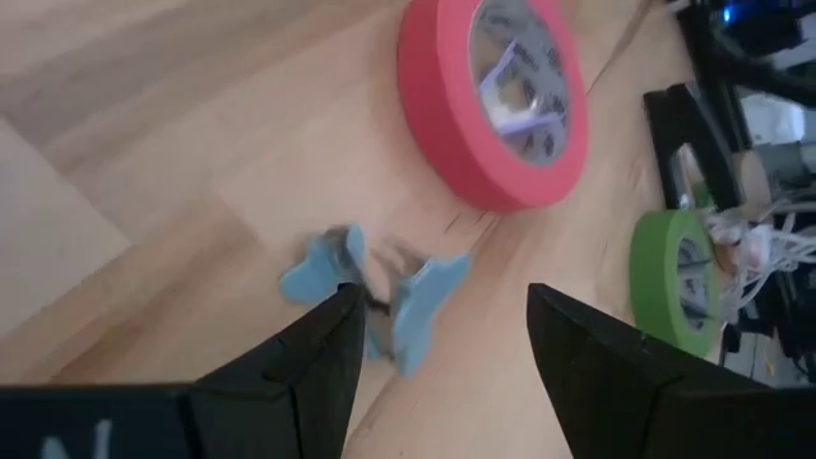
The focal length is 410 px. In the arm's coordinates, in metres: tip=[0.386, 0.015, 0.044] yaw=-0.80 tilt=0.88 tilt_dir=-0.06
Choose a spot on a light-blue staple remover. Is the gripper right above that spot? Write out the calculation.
Light-blue staple remover: pixel (376, 300)
Where the gripper would land: (427, 305)
Offset right in the image: about 0.003 m
Offset up in the image: about 0.001 m
Image right, in the arm's axes = (cos(yaw), sin(yaw)) = (cos(-0.80), sin(-0.80)) = (0.697, -0.717)
Image up, in the arm's axes = (-sin(yaw), cos(yaw)) = (0.717, 0.697)
Move = offset right * image right + offset up * image up = 0.003 * (0.697, -0.717) + 0.001 * (0.717, 0.697) = (0.003, -0.001) m
Goal = tip + move = (0.386, 0.015) + (0.003, -0.001) = (0.389, 0.014) m
Distance to move = sqrt(0.003^2 + (-0.001)^2) = 0.003 m
Lined up (within 0.02 m)? 0.003 < 0.02, so yes
